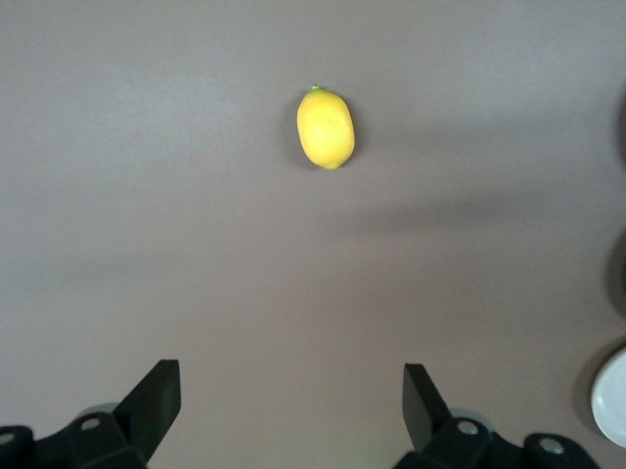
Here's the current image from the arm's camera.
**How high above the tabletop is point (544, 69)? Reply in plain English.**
Measured up from the tabletop, point (544, 69) is at 0.0cm.

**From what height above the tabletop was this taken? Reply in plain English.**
The camera is 47.6cm above the tabletop.

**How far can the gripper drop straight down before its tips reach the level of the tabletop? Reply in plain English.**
To bring its tips level with the tabletop, the hand must descend 33.7cm.

